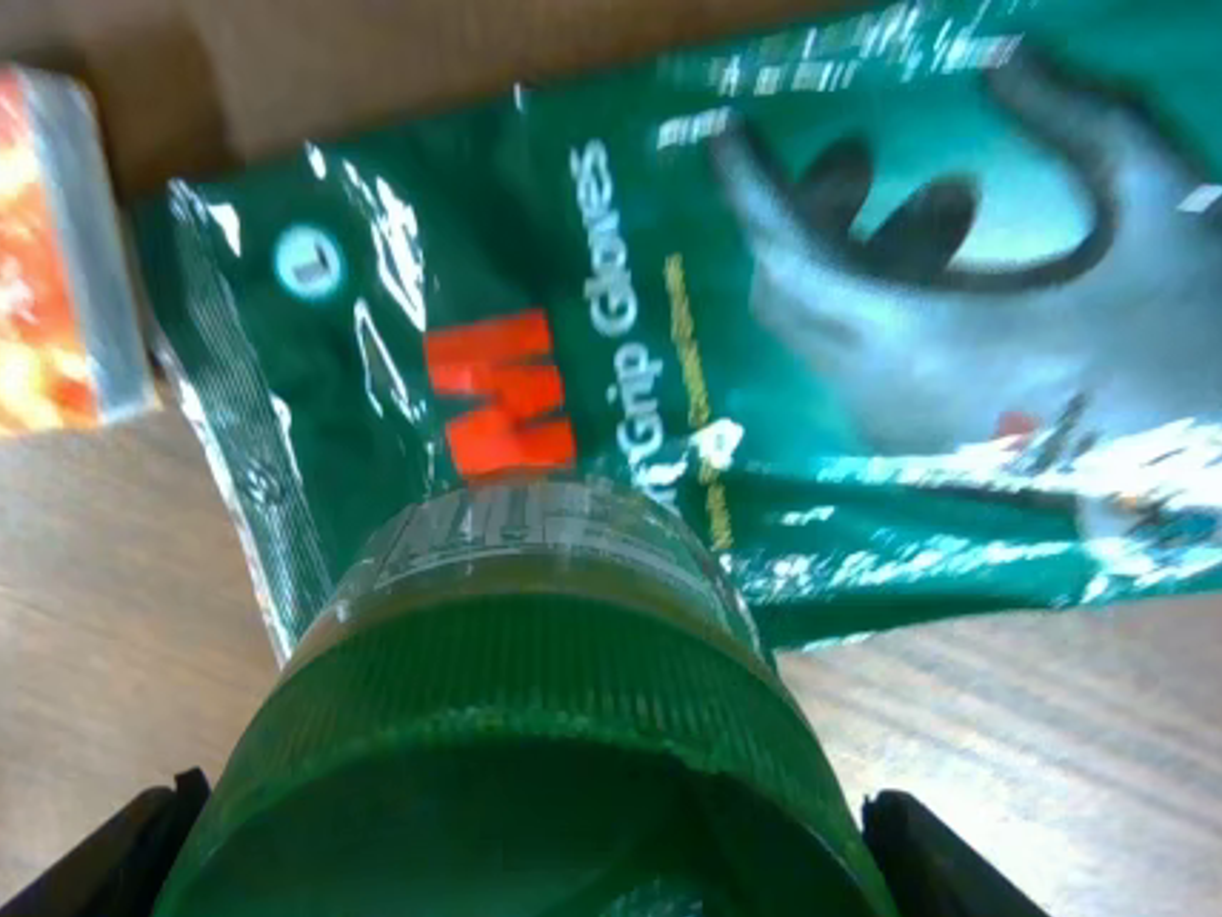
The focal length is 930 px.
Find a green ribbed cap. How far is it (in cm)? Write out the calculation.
Pixel: (523, 755)
Opposite edges: (208, 812), (845, 807)
Size in pixels = √((845 − 208)² + (812 − 807)²) = 637 px
Real size ≈ 4.9 cm
Depth = focal length × real size ÷ size in pixels = 930 × 4.9 ÷ 637 = 7.2 cm
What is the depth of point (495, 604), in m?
0.078
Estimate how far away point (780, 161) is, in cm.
17.8
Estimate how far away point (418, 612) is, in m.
0.079
